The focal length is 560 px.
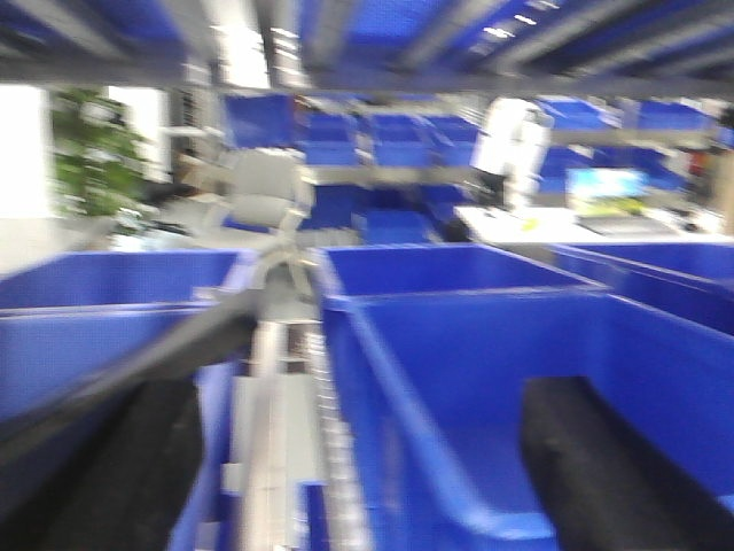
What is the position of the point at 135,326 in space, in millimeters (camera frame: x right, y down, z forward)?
(-247, 86, 637)

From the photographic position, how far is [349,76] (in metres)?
1.00

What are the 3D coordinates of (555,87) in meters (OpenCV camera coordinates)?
(0.389, -0.317, 1.101)

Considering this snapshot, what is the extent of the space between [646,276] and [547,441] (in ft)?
3.20

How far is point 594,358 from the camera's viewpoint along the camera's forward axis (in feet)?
2.33

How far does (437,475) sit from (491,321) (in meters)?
0.40

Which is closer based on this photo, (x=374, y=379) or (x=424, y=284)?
(x=374, y=379)

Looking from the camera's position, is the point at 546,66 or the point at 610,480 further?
the point at 546,66

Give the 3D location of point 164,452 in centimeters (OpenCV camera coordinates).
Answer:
(-3.4, 3.6, 10.2)

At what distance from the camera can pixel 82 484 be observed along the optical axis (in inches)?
3.46

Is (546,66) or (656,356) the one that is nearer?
(656,356)

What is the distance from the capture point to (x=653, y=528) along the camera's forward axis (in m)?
0.08

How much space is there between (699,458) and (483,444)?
0.23 m

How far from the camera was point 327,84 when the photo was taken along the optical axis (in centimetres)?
100.6

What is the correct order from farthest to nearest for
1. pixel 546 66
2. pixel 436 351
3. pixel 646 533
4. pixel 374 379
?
pixel 546 66, pixel 436 351, pixel 374 379, pixel 646 533

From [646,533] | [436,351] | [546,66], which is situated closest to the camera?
[646,533]

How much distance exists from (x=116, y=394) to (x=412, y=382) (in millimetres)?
618

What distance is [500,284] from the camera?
3.348 feet

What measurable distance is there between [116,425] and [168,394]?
12 millimetres

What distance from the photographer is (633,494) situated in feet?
0.28

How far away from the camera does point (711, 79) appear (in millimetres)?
1131

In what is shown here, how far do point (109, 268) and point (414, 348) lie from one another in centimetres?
58.0

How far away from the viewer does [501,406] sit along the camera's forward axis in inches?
28.39
